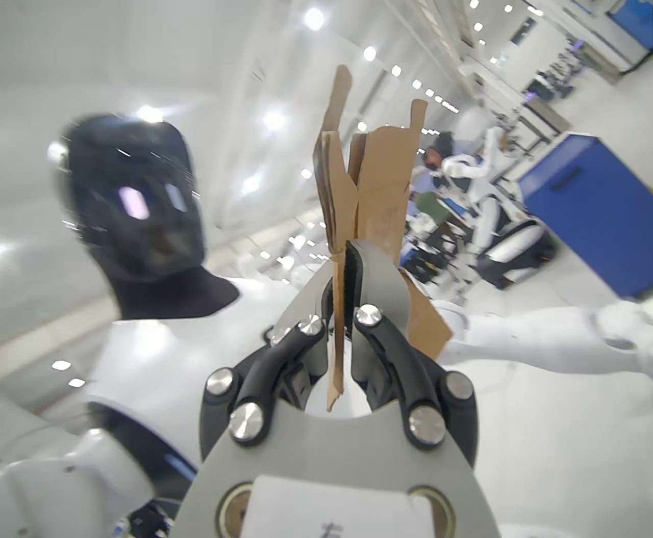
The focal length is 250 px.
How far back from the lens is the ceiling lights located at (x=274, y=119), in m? 4.80
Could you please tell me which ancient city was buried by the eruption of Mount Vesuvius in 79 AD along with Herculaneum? Pompeii
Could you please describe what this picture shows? A grey and black gripper holds a piece of folded brown cardboard in a bright white indoor space, with a white humanoid robot with a glossy black face beside it and a blue box-like object in the background.
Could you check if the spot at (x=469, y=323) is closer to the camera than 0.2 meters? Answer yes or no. no
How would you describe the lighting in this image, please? Bright, with glare from overhead lights
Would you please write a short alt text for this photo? A robotic gripper holding folded brown cardboard near a white humanoid robot.
